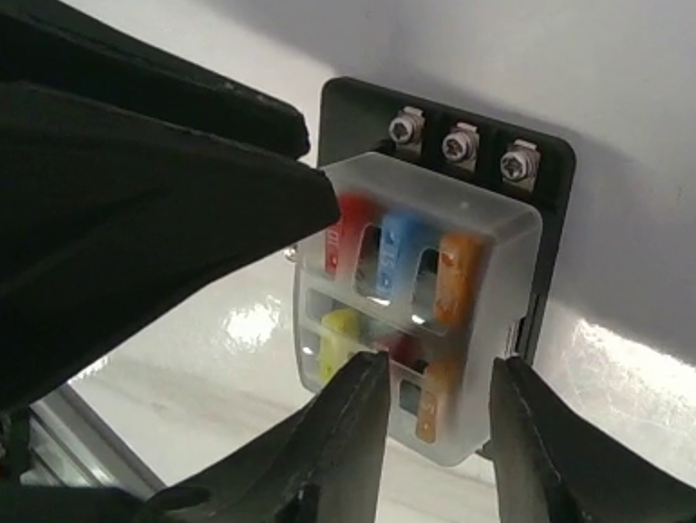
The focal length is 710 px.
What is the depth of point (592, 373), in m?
0.17
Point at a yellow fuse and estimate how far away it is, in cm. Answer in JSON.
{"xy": [340, 319], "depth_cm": 16.4}
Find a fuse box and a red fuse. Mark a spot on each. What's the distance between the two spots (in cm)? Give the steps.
Fuse box: pixel (420, 277), depth ≈ 15.0 cm
Red fuse: pixel (360, 210), depth ≈ 15.3 cm
Gap across the image ≈ 1.9 cm
Depth gap = 15.3 − 15.0 = 0.3 cm
Distance = √(gap across the image² + depth gap²) = √(1.9² + 0.3²) = 1.9 cm
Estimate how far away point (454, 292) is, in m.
0.14
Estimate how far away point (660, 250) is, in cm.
14.7
